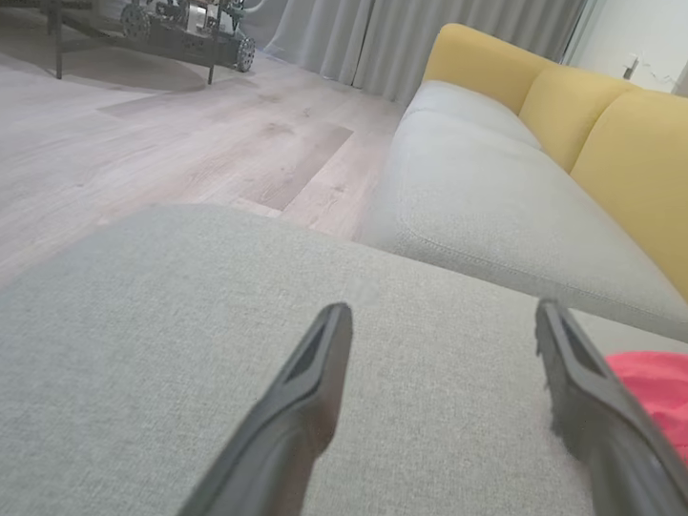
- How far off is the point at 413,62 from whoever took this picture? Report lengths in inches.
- 131 inches.
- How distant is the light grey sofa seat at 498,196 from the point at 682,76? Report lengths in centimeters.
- 138 centimeters.
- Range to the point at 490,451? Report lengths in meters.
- 0.28 meters.
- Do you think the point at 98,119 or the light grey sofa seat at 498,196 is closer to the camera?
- The light grey sofa seat at 498,196.
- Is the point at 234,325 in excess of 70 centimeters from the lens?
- No.
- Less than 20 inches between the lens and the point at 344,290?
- Yes.
